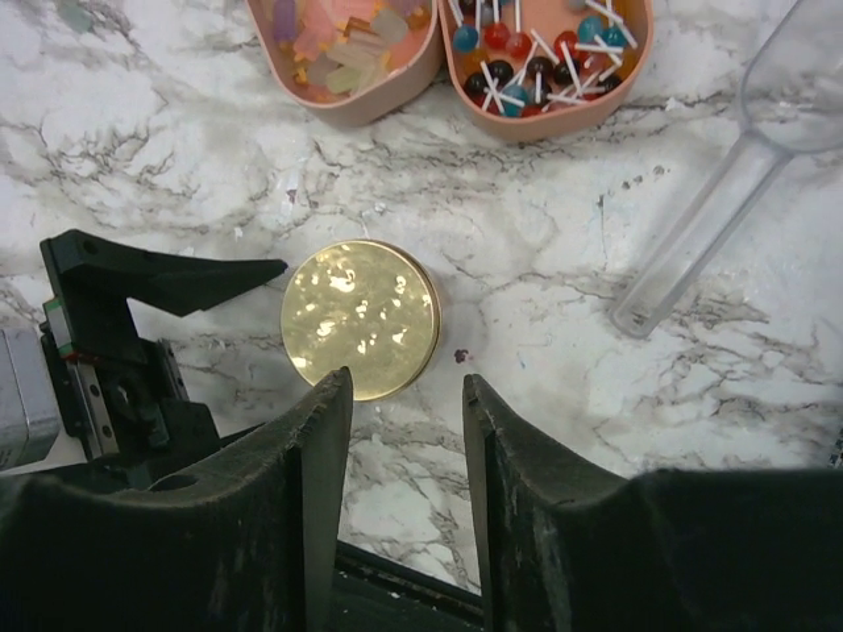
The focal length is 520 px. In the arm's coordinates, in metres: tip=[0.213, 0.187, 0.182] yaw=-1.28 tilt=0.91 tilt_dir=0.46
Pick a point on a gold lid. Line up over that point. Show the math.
Gold lid: at (361, 303)
Spot straight below the gripper: (480, 358)
Gap right in the image ≈ -0.050 m
Gap up in the image ≈ 0.031 m
Image right, in the arm's axes = (cos(yaw), sin(yaw)) = (cos(-1.28), sin(-1.28)) = (0.287, -0.958)
Image up, in the arm's axes = (-sin(yaw), cos(yaw)) = (0.958, 0.287)
Move = gap right * image right + gap up * image up = -0.050 * (0.287, -0.958) + 0.031 * (0.958, 0.287) = (0.015, 0.057) m
Target = tip + move = (0.213, 0.187) + (0.015, 0.057) = (0.228, 0.244) m
Length of the move = sqrt(0.015^2 + 0.057^2) = 0.059 m
Lined up already (within 0.02 m)? 0.059 >= 0.02, so no
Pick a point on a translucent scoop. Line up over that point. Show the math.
Translucent scoop: at (792, 86)
Spot straight below the gripper: (480, 358)
Gap right in the image ≈ 0.174 m
Gap up in the image ≈ 0.145 m
Image right, in the arm's axes = (cos(yaw), sin(yaw)) = (cos(-1.28), sin(-1.28)) = (0.287, -0.958)
Image up, in the arm's axes = (-sin(yaw), cos(yaw)) = (0.958, 0.287)
Move = gap right * image right + gap up * image up = 0.174 * (0.287, -0.958) + 0.145 * (0.958, 0.287) = (0.189, -0.125) m
Target = tip + move = (0.213, 0.187) + (0.189, -0.125) = (0.402, 0.062) m
Length of the move = sqrt(0.189^2 + (-0.125)^2) = 0.227 m
Lined up already (within 0.02 m)? 0.227 >= 0.02, so no
